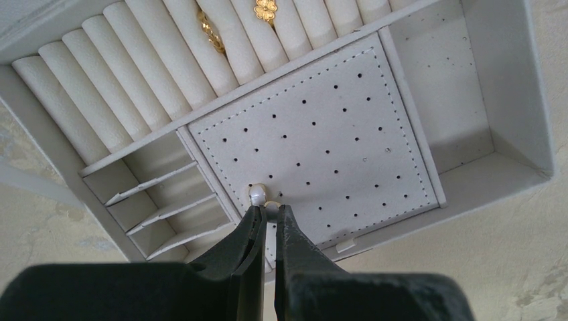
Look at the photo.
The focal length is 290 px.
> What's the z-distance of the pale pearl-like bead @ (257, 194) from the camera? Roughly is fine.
15 cm.
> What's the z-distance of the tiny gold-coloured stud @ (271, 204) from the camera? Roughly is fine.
14 cm.
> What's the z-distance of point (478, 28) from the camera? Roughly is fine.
14 cm.
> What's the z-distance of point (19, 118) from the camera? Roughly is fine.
13 cm.
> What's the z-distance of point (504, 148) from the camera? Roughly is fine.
16 cm.
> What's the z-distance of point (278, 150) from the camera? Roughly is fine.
15 cm.
